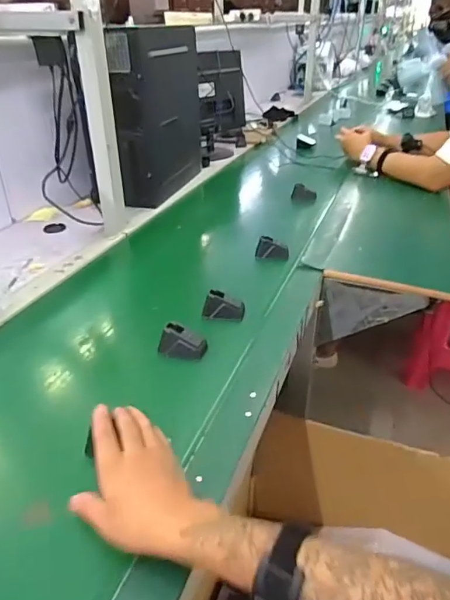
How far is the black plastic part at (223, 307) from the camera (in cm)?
77.0
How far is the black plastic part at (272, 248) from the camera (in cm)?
97.1
